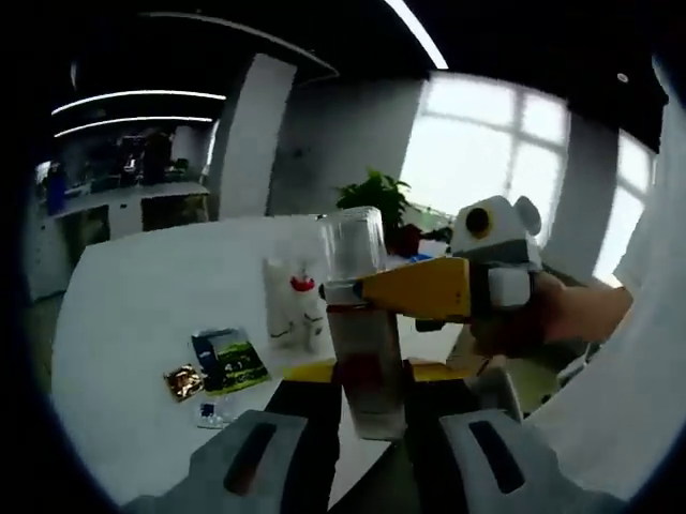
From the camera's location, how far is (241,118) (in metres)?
1.940

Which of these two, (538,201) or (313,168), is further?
(313,168)

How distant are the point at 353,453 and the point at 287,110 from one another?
4055 mm

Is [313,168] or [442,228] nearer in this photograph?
[442,228]

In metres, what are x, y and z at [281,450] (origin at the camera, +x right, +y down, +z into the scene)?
(-0.023, 0.051, 0.044)

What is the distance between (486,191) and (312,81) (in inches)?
119.31

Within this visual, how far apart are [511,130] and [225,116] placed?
10.622 ft

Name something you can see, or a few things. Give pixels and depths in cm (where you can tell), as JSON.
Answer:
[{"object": "bottle", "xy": [363, 322], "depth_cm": 9.3}, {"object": "white table", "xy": [130, 310]}]

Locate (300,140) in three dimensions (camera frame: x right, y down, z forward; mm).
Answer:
(-954, -1829, 2923)

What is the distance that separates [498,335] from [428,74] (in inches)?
116.64

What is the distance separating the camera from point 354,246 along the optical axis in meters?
0.097

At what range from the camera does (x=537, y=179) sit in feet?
5.304

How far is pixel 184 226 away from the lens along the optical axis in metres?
0.834

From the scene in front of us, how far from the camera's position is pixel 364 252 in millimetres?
98

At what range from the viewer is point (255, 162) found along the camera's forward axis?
7.980ft

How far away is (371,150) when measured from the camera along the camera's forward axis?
97.81 inches

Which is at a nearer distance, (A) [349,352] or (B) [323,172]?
(A) [349,352]

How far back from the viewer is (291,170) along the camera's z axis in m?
3.111
